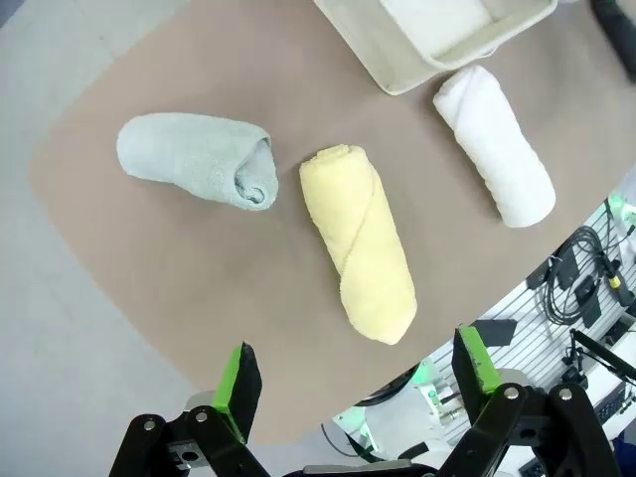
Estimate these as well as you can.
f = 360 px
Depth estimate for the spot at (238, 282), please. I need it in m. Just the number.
0.459

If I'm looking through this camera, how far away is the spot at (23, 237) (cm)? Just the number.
118.9

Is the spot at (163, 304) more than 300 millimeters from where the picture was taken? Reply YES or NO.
YES

